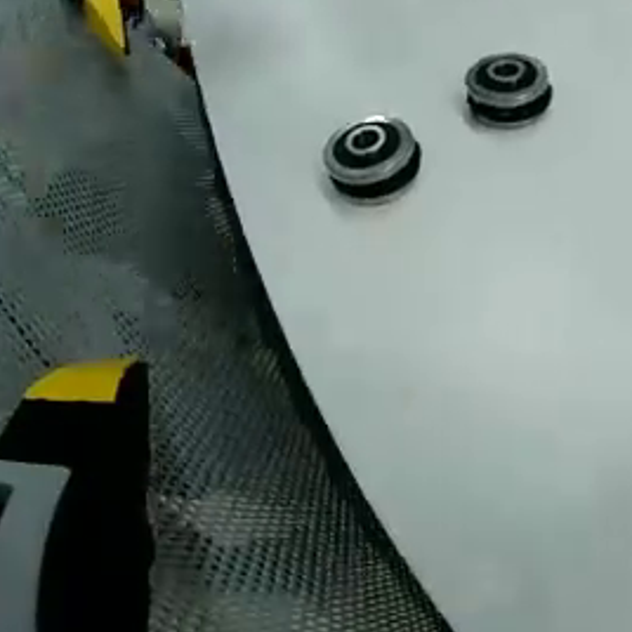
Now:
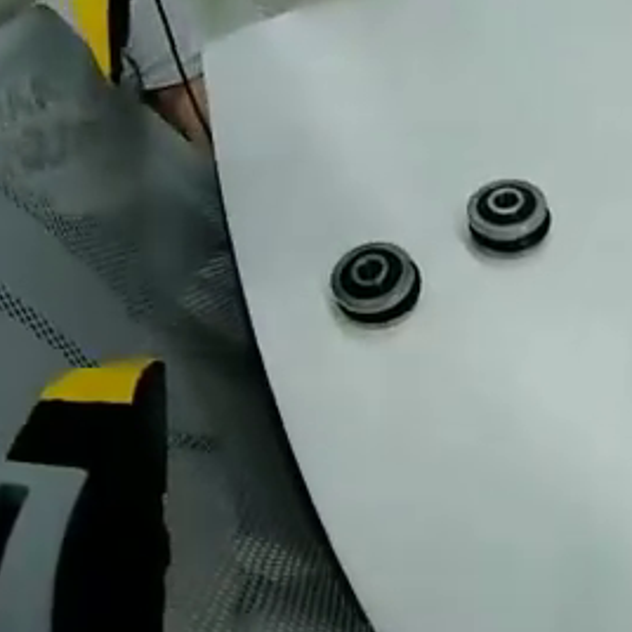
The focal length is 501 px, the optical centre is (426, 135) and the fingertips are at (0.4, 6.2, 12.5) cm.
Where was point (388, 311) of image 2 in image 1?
[385, 182]
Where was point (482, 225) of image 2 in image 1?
[481, 93]
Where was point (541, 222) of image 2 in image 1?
[542, 92]
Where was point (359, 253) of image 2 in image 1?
[353, 126]
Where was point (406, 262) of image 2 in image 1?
[404, 131]
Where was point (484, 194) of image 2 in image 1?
[483, 65]
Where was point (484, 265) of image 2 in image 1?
[484, 135]
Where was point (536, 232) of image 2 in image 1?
[537, 101]
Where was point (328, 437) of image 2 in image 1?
[323, 321]
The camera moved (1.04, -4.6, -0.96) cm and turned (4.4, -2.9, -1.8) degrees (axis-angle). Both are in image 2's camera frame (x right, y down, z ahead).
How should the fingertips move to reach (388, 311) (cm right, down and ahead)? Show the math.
Same point in image 1: (385, 182)
Lens distortion: too large to triangulate
Estimated depth ≈ 22.6 cm
Right of the camera ≈ -1.8 cm
Down from the camera ≈ 8.3 cm
From the fingertips = (right, down, depth) - fingertips = (-1.8, 8.3, 22.6) - (0.4, 6.2, 12.5) = (-2.2, 2.1, 10.1) cm
If I closed now, would that point be between the fingertips? no
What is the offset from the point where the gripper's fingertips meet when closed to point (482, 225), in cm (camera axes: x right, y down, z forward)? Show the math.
Same point in image 1: (481, 93)
Lens distortion: small
Corrected for the turn = (481, 93) rotated by (-4.4, 2.9, 1.8) degrees = (507, 134)
Disparity in y = 134 - 225 = -91 px
Pixels from centre = 134 - 135 = -1 px
Depth = (focal length × move down - pixels from centre × move ahead) / disparity = (501 × (-4.6) - (-1) × (-0.96)) / (-91) = (-2304.6 - 0.96) / (-91) = -2305.56 / (-91) = 25.3 cm
Right of the camera = (x - centre x) × depth / focal length = (482 - 426) × 25.3 / 501 = 2.8 cm
Down from the camera = (y - centre y) × depth / focal length = (225 - 135) × 25.3 / 501 = 4.5 cm
From the fingertips = (right, down, depth) - fingertips = (2.8, 4.5, 25.3) - (0.4, 6.2, 12.5) = (2.4, -1.7, 12.8) cm
If I closed now, would that point be between the fingertips? no
